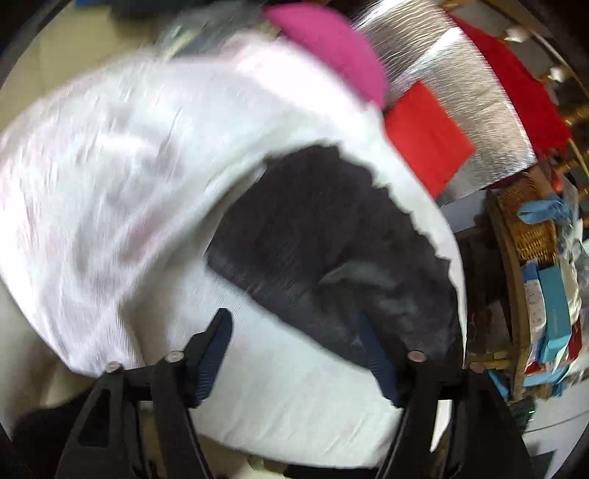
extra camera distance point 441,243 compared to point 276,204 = 40 cm.
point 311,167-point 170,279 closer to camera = Point 170,279.
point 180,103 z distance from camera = 26 cm.
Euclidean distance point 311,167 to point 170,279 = 22 cm.
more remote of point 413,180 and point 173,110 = Point 413,180.
